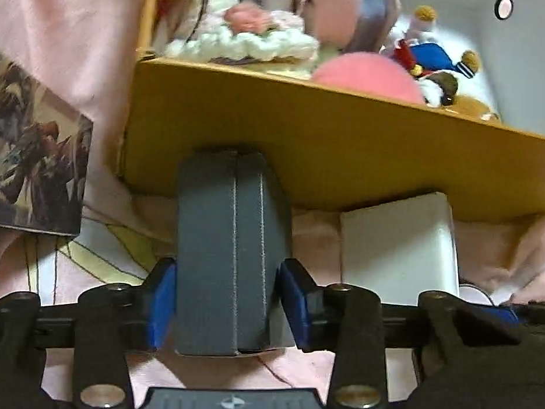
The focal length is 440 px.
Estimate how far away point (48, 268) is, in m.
0.182
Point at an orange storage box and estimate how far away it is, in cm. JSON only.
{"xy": [347, 156], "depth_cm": 17.5}
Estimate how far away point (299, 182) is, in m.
0.200
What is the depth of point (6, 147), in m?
0.139
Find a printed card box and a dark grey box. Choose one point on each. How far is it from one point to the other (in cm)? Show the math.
Printed card box: pixel (9, 144), depth ≈ 14.0 cm
Dark grey box: pixel (230, 243), depth ≈ 14.7 cm
Offset in the image plane ≈ 8.6 cm
Depth offset = 14.7 − 14.0 = 0.7 cm
Straight-line distance = √(offset in the image plane² + depth offset²) = √(8.6² + 0.7²) = 8.6 cm
